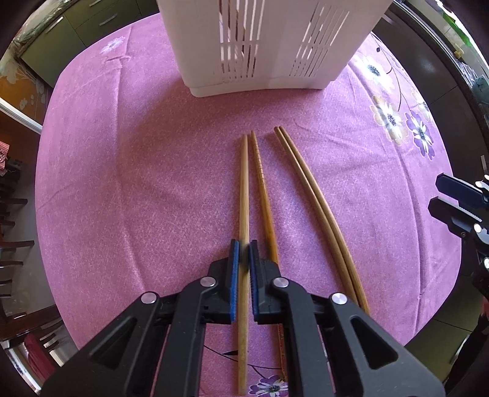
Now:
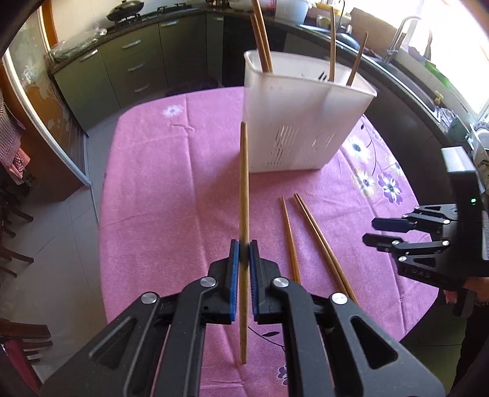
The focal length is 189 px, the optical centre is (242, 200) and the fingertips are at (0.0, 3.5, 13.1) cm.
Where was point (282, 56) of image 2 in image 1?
out of view
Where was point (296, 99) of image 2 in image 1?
out of view
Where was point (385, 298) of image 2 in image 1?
[404, 297]
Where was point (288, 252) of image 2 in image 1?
[263, 232]
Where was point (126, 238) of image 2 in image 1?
[54, 222]
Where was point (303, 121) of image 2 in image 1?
out of view
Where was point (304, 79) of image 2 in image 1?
out of view
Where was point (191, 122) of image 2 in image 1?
[130, 50]
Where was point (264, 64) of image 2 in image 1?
out of view
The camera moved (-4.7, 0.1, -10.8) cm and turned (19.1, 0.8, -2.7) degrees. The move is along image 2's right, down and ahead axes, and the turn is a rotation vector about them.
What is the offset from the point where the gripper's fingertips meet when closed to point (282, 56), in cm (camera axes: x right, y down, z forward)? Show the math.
Same point in image 1: out of view, so can't triangulate
Estimated depth ≈ 15.7 cm
Right of the camera ≈ 4.4 cm
Down from the camera ≈ -15.6 cm
Offset = (right, down, depth) − fingertips = (4.4, -15.6, 15.7) − (0.0, 3.5, 13.1) = (4.4, -19.1, 2.6) cm
Between the fingers? no
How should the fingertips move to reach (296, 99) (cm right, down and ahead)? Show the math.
Same point in image 1: out of view, so can't triangulate
Estimated depth ≈ 15.3 cm
Right of the camera ≈ 5.0 cm
Down from the camera ≈ -9.4 cm
Offset = (right, down, depth) − fingertips = (5.0, -9.4, 15.3) − (0.0, 3.5, 13.1) = (5.0, -12.9, 2.2) cm
Between the fingers? no
